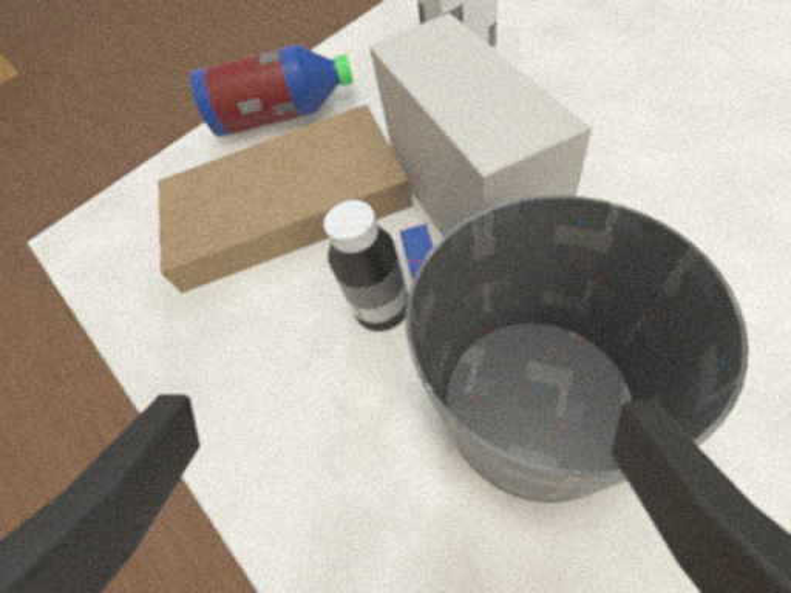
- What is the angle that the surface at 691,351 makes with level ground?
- Approx. 86°.
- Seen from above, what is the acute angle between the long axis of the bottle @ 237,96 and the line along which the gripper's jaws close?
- Approx. 10°.
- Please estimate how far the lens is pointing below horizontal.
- Approx. 56°.
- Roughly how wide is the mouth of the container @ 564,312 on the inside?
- Approx. 12.8 cm.
